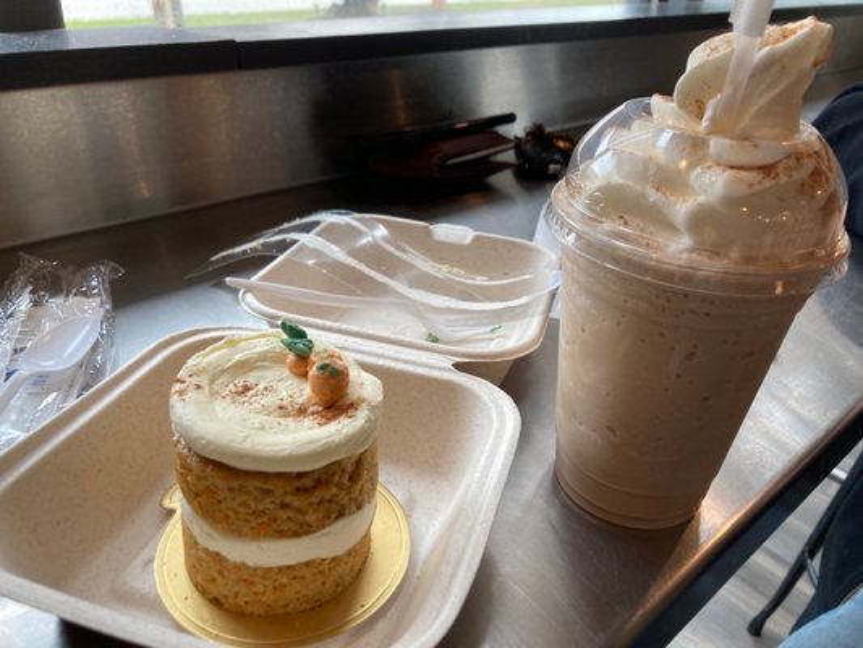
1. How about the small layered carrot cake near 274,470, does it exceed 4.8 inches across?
nope
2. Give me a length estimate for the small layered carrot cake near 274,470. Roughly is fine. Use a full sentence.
Taking its longest dimension, the small layered carrot cake near 274,470 measures about 4 inches.
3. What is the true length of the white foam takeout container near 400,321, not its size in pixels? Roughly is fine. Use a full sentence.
Judging from the image, the white foam takeout container near 400,321 is about 6 inches long.
